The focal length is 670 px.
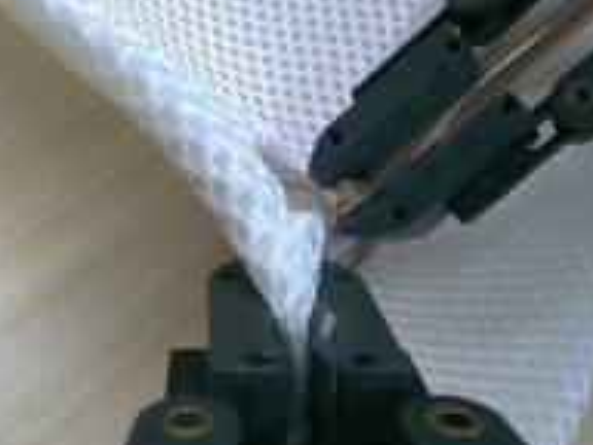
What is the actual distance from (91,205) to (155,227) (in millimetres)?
15

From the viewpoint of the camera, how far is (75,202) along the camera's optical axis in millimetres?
138

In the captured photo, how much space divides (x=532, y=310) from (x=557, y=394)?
2.2cm

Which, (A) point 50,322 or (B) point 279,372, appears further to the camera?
(A) point 50,322

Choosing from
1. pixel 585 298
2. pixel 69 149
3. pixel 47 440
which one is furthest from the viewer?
pixel 585 298

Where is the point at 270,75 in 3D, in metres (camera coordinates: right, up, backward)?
(-0.007, 0.037, -0.175)

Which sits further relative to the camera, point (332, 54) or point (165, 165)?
point (332, 54)

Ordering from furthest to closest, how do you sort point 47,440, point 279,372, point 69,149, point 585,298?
point 585,298 → point 69,149 → point 47,440 → point 279,372

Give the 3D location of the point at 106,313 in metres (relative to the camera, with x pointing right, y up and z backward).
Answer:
(-0.038, -0.018, -0.130)

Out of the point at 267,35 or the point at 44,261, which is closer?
the point at 44,261

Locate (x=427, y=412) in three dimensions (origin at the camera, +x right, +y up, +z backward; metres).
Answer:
(0.014, -0.020, -0.072)

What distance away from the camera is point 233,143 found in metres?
0.097

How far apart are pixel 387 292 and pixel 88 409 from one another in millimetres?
70

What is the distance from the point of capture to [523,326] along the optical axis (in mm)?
161

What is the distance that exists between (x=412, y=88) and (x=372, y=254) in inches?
1.60

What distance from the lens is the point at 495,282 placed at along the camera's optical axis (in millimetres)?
165

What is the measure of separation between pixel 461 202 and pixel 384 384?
65 millimetres

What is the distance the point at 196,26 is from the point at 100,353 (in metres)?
0.090

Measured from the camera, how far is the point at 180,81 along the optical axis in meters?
0.100

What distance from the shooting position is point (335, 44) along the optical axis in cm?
18.6

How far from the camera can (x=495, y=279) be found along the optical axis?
165 mm

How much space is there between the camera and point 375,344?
83mm

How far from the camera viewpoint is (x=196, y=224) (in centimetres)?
14.9
